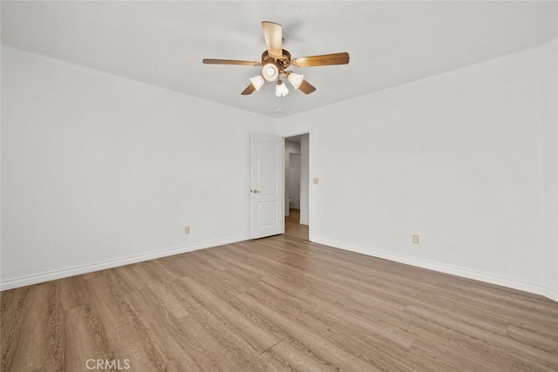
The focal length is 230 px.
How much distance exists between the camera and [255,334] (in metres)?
1.66

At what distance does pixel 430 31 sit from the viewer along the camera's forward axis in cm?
202

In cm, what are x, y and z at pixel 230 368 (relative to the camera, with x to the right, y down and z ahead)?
(-29, 111, 136)

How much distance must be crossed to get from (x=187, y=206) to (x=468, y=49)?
403 cm

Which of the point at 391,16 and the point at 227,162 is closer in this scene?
the point at 391,16

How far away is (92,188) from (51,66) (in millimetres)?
1418

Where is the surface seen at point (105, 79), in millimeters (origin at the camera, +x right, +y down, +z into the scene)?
(-2192, -1347, 2852)

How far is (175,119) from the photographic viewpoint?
3.46 meters

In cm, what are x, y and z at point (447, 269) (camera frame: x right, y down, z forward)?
(207, 103, 276)

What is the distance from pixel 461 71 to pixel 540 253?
83.2 inches

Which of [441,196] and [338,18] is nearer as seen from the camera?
[338,18]

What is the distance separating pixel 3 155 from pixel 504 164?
523 centimetres

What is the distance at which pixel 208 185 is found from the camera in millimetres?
3857

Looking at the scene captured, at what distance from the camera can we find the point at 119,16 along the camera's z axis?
1860mm

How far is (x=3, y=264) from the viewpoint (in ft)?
7.51

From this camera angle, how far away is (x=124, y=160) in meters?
3.01

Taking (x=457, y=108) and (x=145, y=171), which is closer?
(x=457, y=108)

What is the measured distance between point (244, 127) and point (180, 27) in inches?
93.1

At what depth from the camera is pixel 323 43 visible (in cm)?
219

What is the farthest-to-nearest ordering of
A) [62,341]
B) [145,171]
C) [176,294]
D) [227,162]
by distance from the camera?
[227,162] → [145,171] → [176,294] → [62,341]

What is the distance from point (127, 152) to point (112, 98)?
688mm

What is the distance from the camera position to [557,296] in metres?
2.09

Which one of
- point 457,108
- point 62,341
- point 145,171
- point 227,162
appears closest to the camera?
point 62,341
